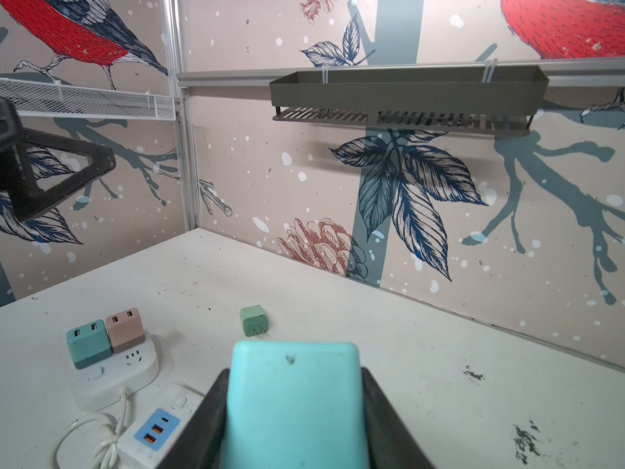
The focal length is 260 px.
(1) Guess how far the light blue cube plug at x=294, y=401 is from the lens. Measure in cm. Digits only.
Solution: 7.5
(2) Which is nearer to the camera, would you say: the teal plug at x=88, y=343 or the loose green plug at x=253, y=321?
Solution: teal plug
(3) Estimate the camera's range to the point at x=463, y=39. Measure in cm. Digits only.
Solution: 46.9
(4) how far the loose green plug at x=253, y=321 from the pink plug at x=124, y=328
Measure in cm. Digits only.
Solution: 18.9
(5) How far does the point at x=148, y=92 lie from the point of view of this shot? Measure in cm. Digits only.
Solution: 67.5
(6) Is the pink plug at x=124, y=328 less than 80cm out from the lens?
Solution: yes
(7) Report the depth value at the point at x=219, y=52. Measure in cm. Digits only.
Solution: 67.0
